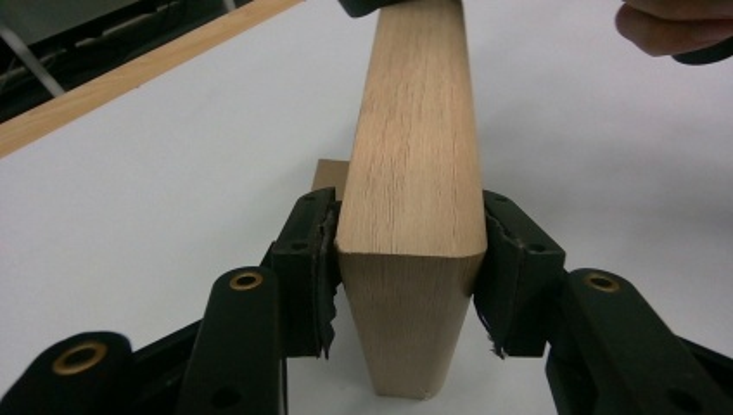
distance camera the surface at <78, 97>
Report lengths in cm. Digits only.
37.1

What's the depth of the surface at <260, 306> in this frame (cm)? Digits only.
6.1

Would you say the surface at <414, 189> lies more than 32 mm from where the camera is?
Yep.

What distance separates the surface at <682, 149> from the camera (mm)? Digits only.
236

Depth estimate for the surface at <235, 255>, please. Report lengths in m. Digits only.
0.216

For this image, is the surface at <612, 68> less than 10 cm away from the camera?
Nope.

